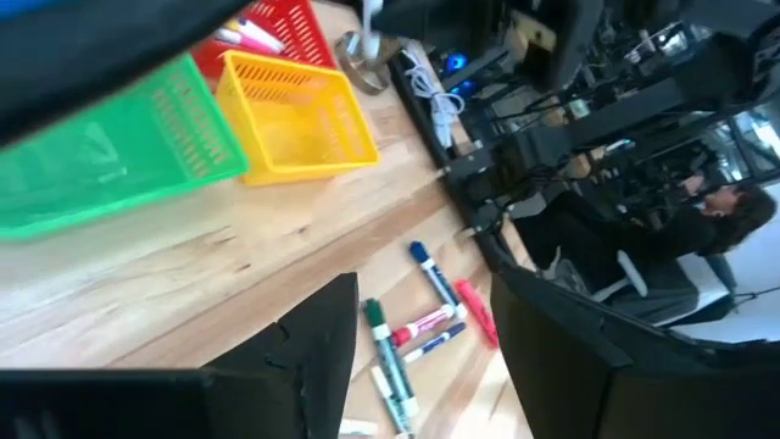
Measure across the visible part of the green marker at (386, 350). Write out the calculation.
Real size ≈ 12.1 cm
Edges: (368, 300), (411, 416)
Apparent size = √((411 - 368)² + (416 - 300)²) = 124 px
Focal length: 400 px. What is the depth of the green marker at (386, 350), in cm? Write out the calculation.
Depth = focal length × real size / apparent size = 400 × 12.1 / 124 = 39.0 cm
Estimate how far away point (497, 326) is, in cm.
10.2
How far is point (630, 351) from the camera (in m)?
0.063
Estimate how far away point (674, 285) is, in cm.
197.5
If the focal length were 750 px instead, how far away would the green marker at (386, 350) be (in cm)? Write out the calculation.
Depth = focal length × real size / apparent size = 750 × 12.1 / 124 = 73.2 cm
